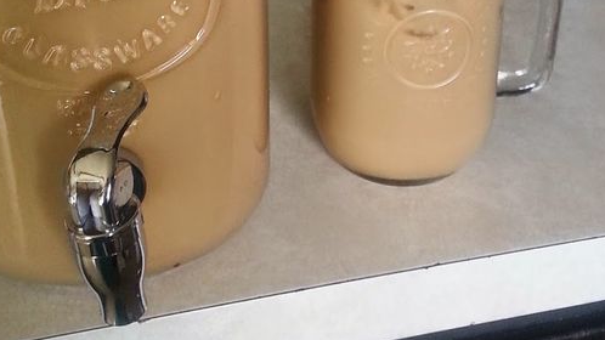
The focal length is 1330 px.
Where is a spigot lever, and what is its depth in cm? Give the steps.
Pixel: (109, 205)
Opposite edges: (109, 84), (112, 324)
Size in the image = sqrt((112 - 109)^2 + (324 - 84)^2) = 240 px
Physical size: about 8.4 cm
Depth = focal length * physical size / size in the image = 1330 * 8.4 / 240 = 46.5 cm
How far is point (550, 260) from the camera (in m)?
0.55
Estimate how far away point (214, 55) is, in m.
0.51
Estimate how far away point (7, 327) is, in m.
0.51
